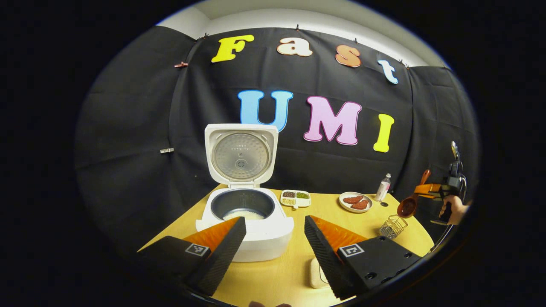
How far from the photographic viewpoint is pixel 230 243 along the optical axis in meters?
0.088

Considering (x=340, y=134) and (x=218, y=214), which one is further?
(x=340, y=134)

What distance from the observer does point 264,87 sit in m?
0.687

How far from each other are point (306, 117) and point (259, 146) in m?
0.416

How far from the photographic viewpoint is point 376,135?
67.7cm

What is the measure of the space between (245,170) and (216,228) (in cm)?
36.7

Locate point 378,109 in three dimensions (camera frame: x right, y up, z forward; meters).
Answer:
(0.671, 0.341, 0.631)

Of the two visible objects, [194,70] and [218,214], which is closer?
[218,214]

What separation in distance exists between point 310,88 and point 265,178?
609 mm

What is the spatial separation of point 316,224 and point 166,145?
1019 mm

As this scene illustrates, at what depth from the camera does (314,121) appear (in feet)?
2.337

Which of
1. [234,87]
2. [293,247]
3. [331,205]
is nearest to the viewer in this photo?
[293,247]

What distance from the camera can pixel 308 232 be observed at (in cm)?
12.6

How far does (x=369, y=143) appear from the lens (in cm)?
69.6

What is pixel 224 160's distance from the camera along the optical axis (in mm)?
439

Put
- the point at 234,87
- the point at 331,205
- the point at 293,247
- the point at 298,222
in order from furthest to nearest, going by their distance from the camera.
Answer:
the point at 234,87, the point at 331,205, the point at 298,222, the point at 293,247

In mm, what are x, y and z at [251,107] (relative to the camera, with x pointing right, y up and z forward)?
(-125, 313, 722)

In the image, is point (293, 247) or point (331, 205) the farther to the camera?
point (331, 205)

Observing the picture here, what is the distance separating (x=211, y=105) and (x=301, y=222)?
0.866 meters

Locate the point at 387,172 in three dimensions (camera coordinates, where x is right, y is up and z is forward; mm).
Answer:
(825, -138, 731)

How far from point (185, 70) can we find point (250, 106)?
65.7cm

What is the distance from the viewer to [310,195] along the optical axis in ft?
2.376

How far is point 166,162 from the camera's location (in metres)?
0.746
